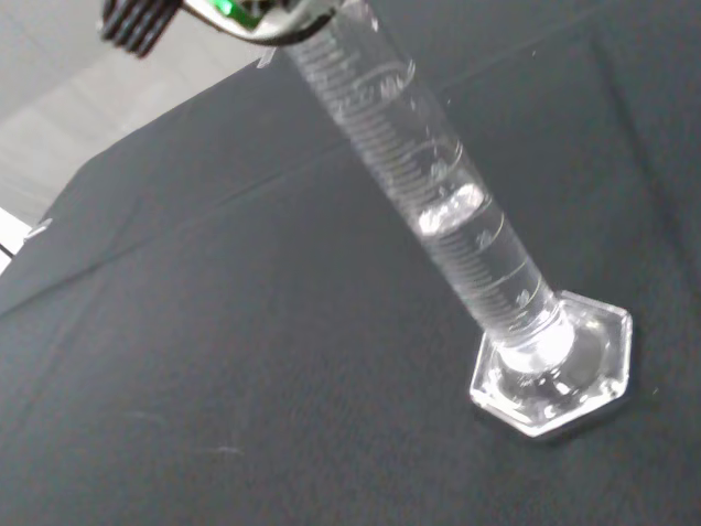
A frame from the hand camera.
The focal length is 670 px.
Question: Distance from camera: which is greater, the surface at (189, 254) or the surface at (217, 318)?
Answer: surface at (189, 254)

Question: Given the surface at (495, 494) and the surface at (207, 414), return the one closer to the camera.
Answer: surface at (495, 494)

Question: The surface at (494, 132) is how far from the camera in meters? Round it. Leave out the unit.
Answer: 0.39

Question: From where this photo was taken, how far away is the surface at (338, 231) in meters? Round it. Leave out the unit.
Answer: 0.41

Question: Determine the distance from the surface at (217, 318) to the surface at (495, 494). I need it in meters. Round it. Leave out the unit.
Answer: 0.24

